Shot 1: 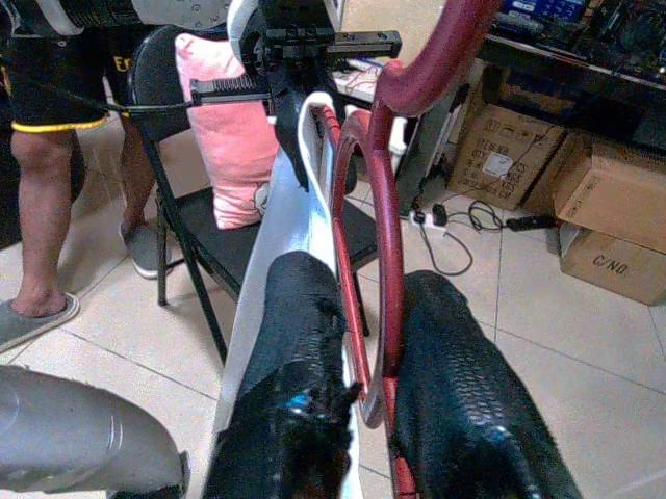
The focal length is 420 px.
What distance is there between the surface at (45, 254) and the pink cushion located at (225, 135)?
They're about 566 mm apart.
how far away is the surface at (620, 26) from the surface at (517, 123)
About 366 mm.
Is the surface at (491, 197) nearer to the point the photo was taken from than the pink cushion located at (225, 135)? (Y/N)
N
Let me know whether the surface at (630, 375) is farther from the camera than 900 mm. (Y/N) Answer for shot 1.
Y
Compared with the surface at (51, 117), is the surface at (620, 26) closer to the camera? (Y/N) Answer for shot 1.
N
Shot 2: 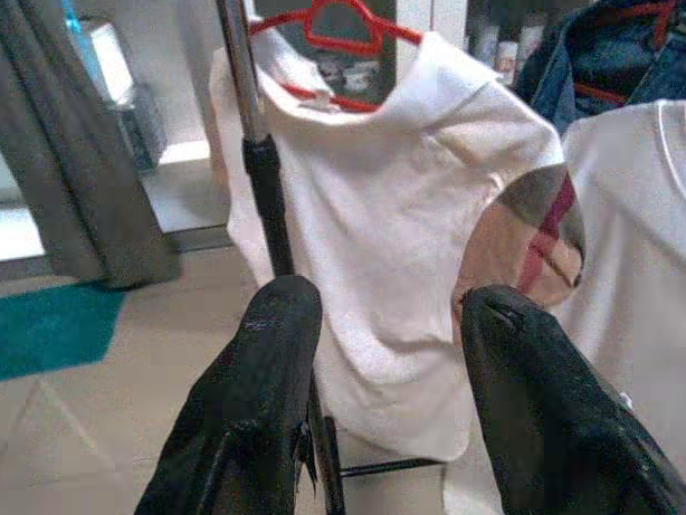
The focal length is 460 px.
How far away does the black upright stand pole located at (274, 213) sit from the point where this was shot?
About 390 mm.
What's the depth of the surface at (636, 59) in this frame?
The depth is 389 mm.
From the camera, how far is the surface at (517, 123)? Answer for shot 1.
Around 1428 mm.
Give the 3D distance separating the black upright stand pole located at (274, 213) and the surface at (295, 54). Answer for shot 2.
Estimated: 136 mm.
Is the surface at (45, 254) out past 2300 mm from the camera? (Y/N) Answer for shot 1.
N
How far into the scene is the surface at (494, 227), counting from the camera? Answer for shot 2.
The surface at (494, 227) sits about 297 mm away.
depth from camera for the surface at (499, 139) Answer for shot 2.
About 277 mm from the camera.
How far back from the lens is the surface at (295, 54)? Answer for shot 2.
Estimated at 383 mm.
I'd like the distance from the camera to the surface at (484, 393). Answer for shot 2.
Around 83 mm.
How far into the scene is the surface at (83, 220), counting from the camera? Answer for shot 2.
It's roughly 1083 mm from the lens.
